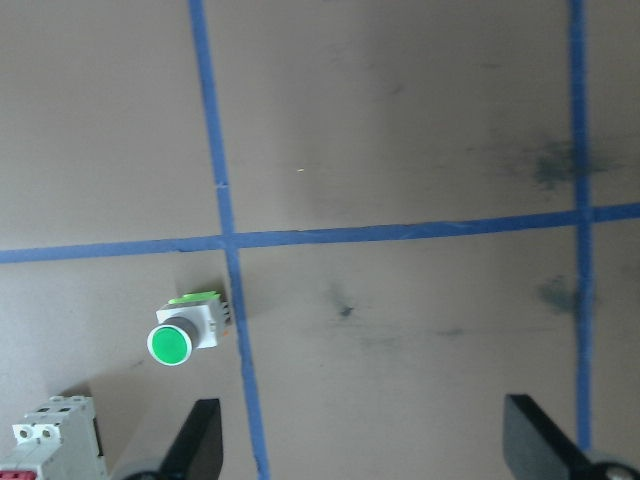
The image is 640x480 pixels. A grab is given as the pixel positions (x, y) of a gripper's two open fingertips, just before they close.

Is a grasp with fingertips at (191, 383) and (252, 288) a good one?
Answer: No

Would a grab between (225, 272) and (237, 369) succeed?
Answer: No

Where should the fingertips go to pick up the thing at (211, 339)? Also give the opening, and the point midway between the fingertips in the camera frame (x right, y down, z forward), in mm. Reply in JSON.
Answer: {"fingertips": [[182, 289], [195, 360]], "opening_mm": 51, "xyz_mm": [-93, 60, 313]}

